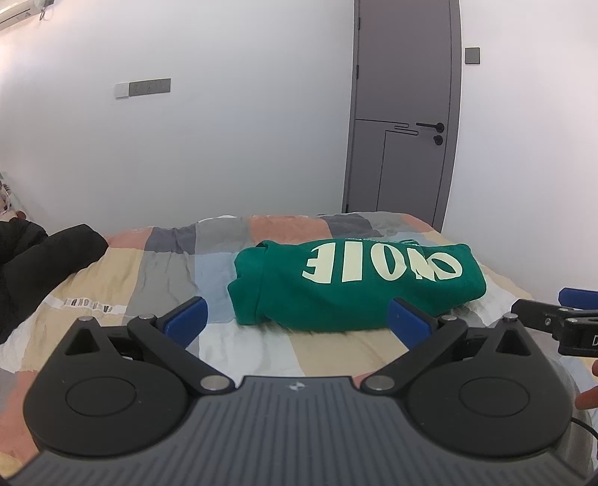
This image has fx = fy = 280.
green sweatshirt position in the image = 355,283
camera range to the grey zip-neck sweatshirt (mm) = Can't see any grey zip-neck sweatshirt
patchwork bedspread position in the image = 149,276
